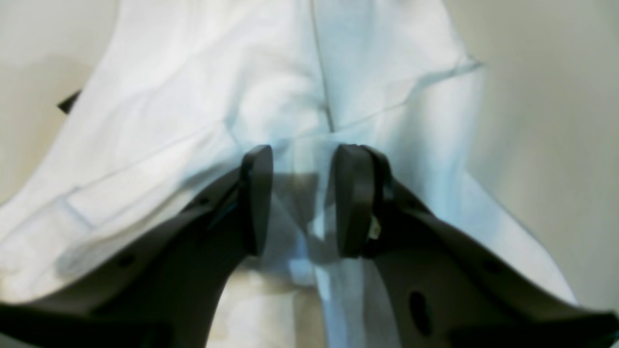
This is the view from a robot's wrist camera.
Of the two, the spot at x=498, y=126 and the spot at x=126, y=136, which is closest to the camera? the spot at x=126, y=136
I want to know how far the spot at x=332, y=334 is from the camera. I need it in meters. 0.137 m
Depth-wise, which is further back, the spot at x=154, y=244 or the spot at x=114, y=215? the spot at x=114, y=215
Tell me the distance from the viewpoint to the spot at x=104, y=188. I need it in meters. 0.114 m
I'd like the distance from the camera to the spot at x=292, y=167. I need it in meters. 0.120 m
